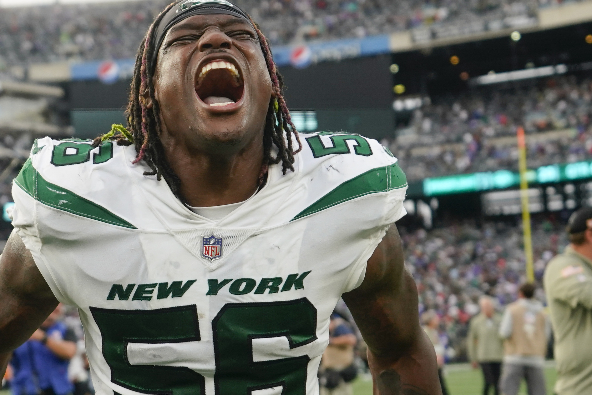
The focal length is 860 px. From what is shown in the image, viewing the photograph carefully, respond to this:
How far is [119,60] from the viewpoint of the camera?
4568 cm

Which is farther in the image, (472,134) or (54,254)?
(472,134)

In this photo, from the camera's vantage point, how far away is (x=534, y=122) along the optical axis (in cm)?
4024

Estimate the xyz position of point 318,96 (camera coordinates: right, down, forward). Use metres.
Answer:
(0.94, -4.38, 38.04)

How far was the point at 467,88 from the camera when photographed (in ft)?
149

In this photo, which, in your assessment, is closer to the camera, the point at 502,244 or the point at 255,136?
the point at 255,136

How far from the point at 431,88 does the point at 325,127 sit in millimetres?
11206

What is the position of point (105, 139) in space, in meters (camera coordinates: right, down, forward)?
(-0.50, -0.15, 2.22)

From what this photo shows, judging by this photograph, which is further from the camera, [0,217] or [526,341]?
[0,217]

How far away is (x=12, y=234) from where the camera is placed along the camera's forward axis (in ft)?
6.97

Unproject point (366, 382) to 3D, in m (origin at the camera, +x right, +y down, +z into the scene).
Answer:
(1.75, 4.63, 21.42)

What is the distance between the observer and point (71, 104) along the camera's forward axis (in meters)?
41.7

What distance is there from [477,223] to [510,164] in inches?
129

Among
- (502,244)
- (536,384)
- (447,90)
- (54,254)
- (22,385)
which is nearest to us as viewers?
(54,254)

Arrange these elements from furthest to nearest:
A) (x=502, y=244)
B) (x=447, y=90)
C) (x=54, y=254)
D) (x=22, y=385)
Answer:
(x=447, y=90)
(x=502, y=244)
(x=22, y=385)
(x=54, y=254)

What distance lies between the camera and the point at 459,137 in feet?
135

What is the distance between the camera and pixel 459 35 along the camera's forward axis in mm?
41209

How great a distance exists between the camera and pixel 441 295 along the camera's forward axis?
3187 centimetres

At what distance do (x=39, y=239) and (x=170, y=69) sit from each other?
49 cm

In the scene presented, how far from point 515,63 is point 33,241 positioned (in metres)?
44.3

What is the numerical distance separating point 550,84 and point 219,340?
4295cm

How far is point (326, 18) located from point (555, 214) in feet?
53.3

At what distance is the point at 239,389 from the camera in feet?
6.18
